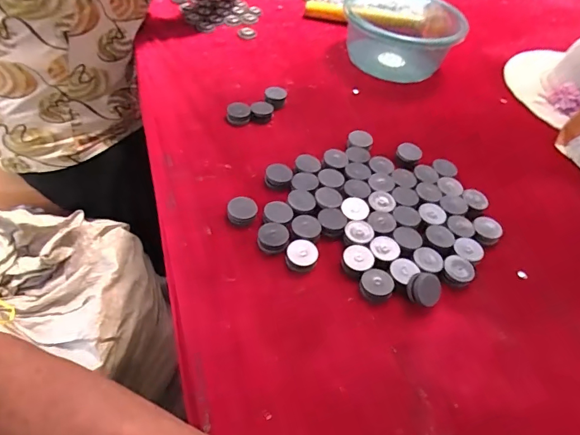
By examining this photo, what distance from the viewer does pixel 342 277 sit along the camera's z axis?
1.492 feet

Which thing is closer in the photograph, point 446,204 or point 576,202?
point 446,204

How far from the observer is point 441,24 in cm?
81.5

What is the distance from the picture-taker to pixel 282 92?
65.3 centimetres

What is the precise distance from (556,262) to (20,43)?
2.645 feet

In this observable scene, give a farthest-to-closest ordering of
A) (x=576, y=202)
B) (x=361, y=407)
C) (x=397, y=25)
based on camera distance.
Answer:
(x=397, y=25) > (x=576, y=202) > (x=361, y=407)

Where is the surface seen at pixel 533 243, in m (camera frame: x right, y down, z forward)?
(0.310, 0.033, 0.543)

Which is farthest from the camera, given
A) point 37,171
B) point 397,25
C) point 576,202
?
point 397,25

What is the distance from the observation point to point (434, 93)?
72.5cm

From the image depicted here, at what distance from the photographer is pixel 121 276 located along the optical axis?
2.380 feet

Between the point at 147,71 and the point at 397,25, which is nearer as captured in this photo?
the point at 147,71

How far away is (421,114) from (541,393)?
1.453ft

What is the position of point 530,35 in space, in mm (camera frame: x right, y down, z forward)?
(520, -394, 921)

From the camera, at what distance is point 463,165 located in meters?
0.630

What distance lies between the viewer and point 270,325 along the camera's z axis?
16.30 inches

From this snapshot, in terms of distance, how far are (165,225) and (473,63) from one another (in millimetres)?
661

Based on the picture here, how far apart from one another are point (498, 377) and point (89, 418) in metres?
0.356

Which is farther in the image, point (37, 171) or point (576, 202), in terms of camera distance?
point (37, 171)

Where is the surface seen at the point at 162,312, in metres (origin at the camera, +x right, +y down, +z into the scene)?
(-0.256, 0.191, 0.854)

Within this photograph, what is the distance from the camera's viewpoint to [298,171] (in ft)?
1.774

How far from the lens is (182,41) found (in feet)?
2.421

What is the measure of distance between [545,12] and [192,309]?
3.669ft

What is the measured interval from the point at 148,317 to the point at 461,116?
64.3 centimetres
